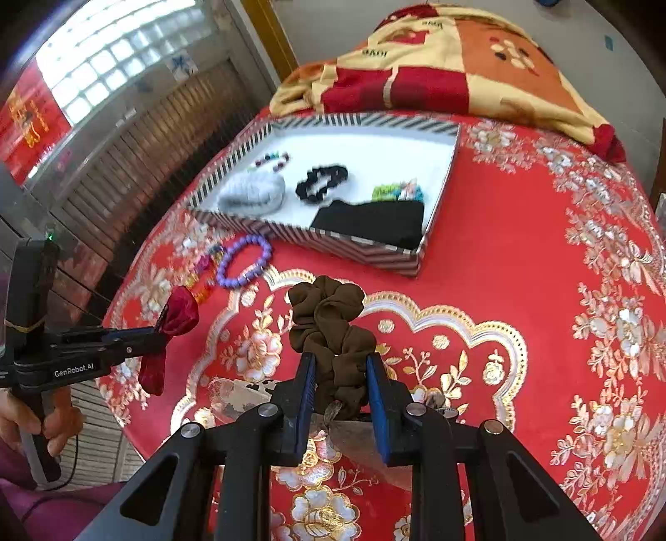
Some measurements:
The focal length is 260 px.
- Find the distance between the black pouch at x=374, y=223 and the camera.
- Around 8.0 in
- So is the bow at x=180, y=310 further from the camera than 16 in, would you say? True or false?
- False
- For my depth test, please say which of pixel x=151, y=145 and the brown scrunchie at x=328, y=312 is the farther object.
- Pixel x=151, y=145
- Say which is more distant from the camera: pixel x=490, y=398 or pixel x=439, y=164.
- Pixel x=439, y=164
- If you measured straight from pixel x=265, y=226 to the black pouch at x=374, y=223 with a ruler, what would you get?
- Around 4.5 in
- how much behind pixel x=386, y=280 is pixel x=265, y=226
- Around 1.4 in
